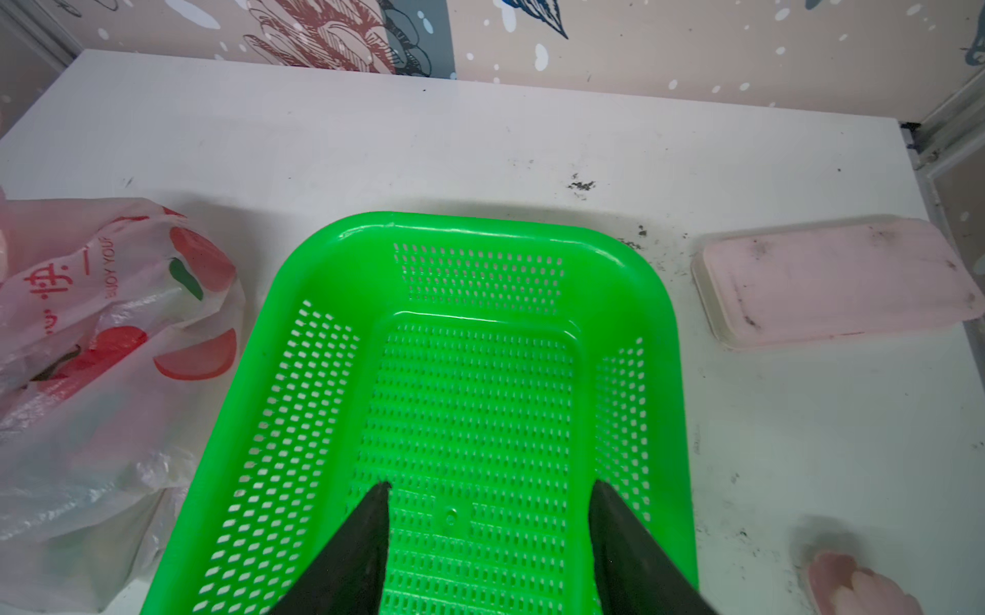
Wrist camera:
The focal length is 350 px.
> how far till the fingertips are even with the plastic bag at <121, 293>
(in metres) Just the number.
0.163
> Sideways distance, fingertips to the plastic bag at <121, 293>? (in metres) Just the number. Use signs: + is right.
-0.261
> Euclidean distance, fingertips → the green basket at <459, 360>? (in metres) Just the number.
0.214
